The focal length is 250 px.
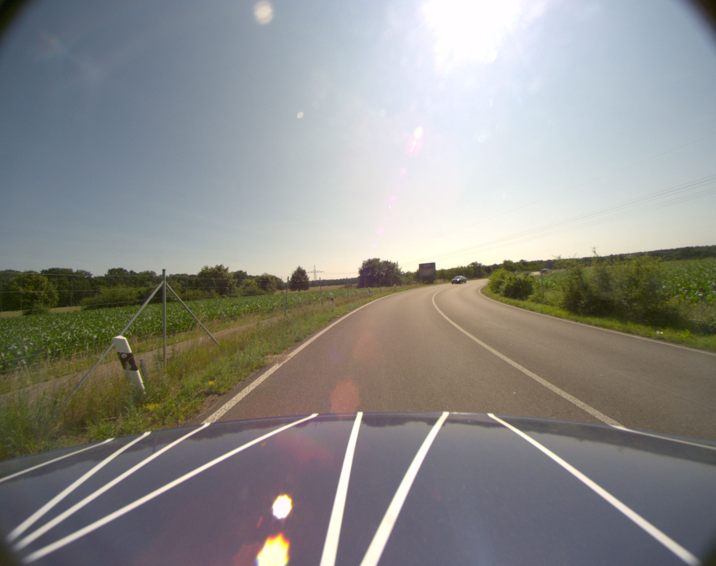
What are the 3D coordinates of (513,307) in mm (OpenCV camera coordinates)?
(8846, 1398, 14349)

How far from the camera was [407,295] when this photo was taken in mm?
24527

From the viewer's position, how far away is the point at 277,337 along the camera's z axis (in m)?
7.76

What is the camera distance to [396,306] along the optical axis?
52.5 ft

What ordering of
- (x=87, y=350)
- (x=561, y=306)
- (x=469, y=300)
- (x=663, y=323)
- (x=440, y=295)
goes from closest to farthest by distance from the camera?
(x=663, y=323), (x=87, y=350), (x=561, y=306), (x=469, y=300), (x=440, y=295)

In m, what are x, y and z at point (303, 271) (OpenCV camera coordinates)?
(-13.32, -2.68, 62.72)

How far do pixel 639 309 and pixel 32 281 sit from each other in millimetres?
72634

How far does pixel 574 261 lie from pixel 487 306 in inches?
190

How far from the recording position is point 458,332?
7.97 metres

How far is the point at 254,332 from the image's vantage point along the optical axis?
7498 mm

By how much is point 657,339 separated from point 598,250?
4.93 m

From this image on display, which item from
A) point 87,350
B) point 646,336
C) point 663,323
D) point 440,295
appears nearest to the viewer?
point 646,336

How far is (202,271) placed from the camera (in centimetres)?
5988

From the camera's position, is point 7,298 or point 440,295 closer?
point 440,295

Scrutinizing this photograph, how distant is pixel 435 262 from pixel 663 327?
43270mm

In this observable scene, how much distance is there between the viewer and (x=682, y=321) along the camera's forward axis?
7.23 m

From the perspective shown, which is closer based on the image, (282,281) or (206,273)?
(206,273)

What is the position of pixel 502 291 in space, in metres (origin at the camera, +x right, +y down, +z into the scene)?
(12.74, 0.73, 22.34)

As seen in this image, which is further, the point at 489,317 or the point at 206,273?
the point at 206,273

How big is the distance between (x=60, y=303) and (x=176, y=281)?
20.6 m

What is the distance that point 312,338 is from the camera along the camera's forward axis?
7.60 metres

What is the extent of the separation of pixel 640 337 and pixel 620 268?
327cm

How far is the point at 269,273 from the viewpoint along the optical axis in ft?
191
